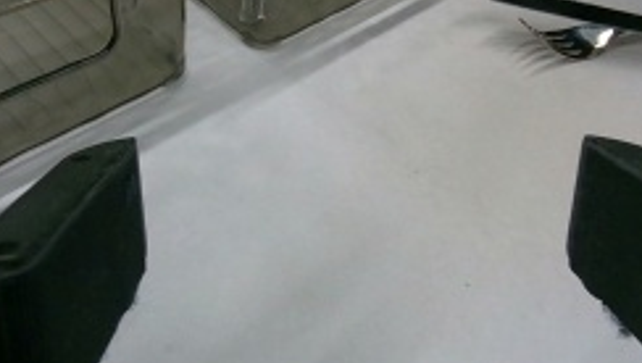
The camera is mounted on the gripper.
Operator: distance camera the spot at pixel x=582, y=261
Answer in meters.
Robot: 0.096 m
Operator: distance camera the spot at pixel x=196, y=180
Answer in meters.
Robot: 0.212 m
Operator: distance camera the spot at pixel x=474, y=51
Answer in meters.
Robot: 0.288 m
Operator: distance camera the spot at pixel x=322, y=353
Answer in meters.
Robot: 0.180 m
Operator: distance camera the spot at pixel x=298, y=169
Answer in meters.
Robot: 0.223 m
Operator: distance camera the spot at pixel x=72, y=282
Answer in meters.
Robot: 0.073 m
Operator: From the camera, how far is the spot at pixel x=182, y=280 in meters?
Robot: 0.187 m
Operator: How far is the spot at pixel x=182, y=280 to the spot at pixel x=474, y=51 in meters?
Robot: 0.187 m
